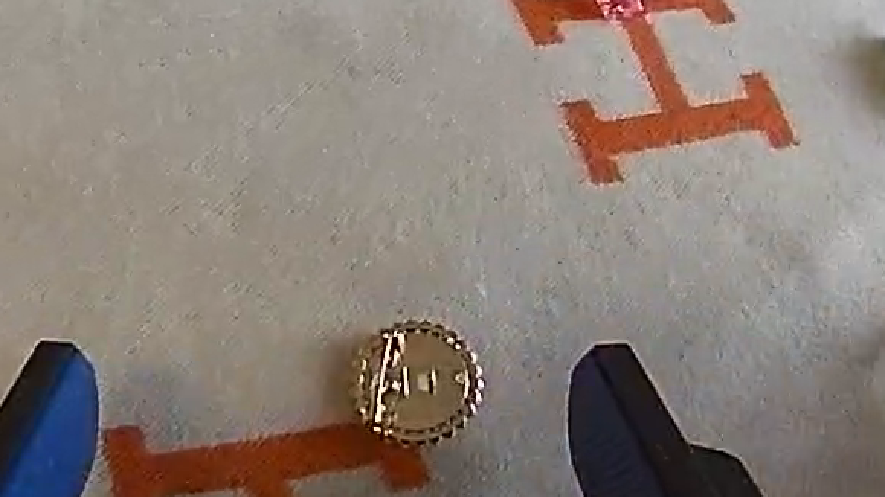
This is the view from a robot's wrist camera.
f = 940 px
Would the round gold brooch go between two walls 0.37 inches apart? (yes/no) no
